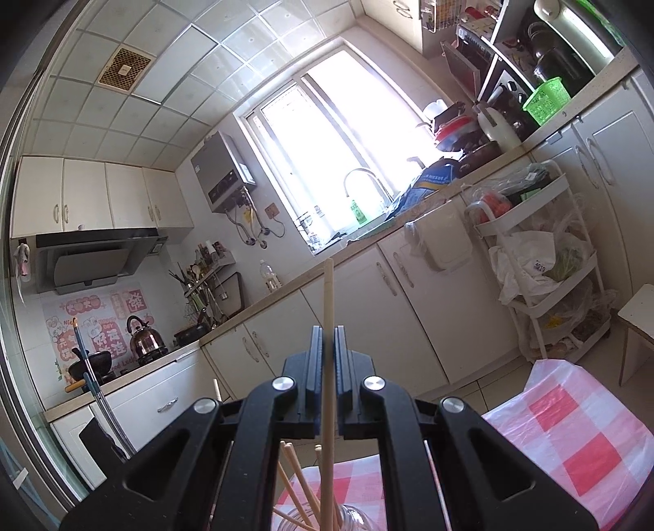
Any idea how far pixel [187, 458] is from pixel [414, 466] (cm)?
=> approximately 5.8 cm
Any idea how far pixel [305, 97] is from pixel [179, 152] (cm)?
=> approximately 114.8 cm
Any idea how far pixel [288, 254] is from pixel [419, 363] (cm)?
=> approximately 104.0 cm
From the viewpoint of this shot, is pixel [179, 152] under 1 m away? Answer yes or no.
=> no
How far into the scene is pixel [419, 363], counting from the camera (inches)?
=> approximately 36.1 in
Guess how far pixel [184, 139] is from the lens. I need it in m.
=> approximately 1.604 m
